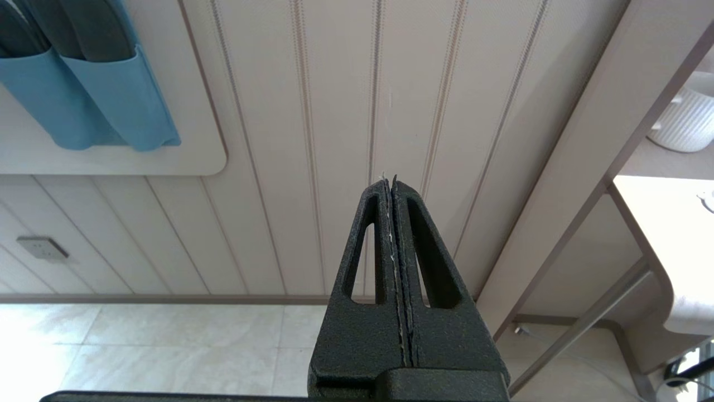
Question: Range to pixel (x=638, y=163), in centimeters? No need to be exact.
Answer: 54

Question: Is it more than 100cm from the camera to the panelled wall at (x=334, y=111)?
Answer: No.

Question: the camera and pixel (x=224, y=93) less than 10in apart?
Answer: No.

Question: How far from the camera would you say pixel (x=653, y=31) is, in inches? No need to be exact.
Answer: 18

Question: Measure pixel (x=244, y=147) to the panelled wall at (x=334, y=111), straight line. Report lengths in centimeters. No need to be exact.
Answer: 20

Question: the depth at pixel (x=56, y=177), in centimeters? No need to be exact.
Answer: 76

